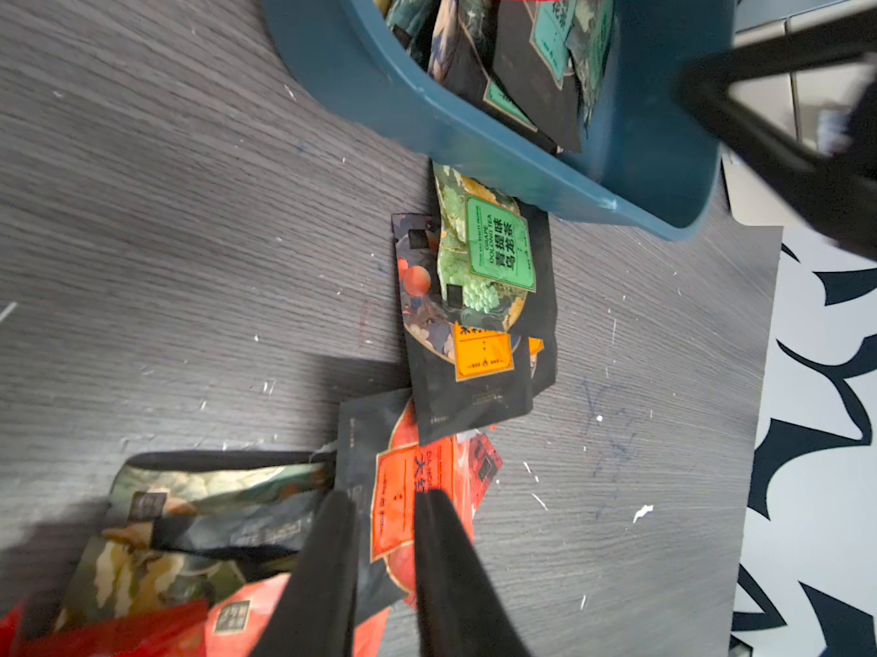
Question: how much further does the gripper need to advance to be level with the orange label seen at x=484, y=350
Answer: approximately 10.3 cm

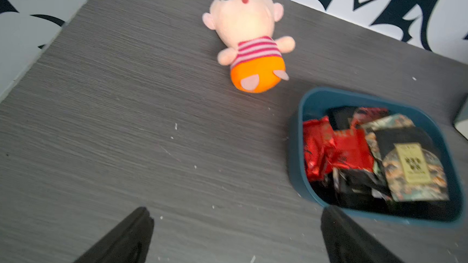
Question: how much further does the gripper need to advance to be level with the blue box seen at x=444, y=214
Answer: approximately 9.7 cm

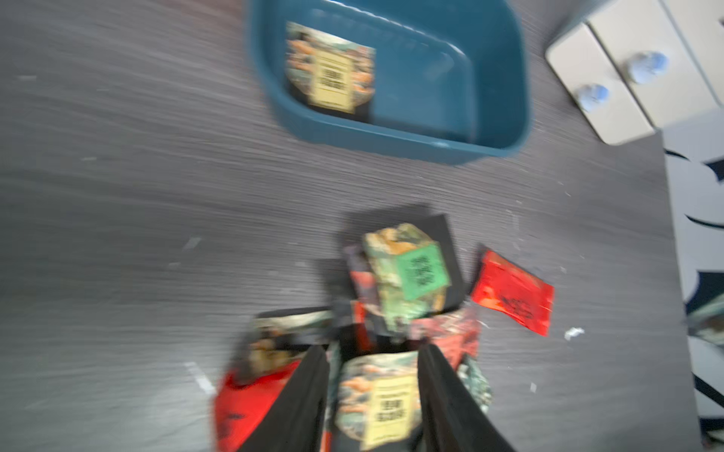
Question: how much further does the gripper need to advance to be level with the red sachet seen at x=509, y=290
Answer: approximately 14.6 cm

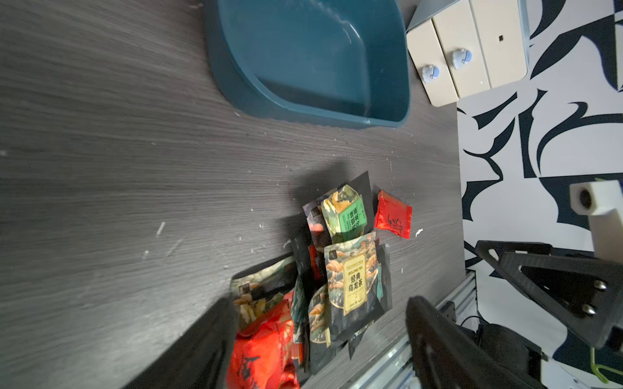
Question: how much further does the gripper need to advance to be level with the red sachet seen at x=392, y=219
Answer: approximately 22.5 cm

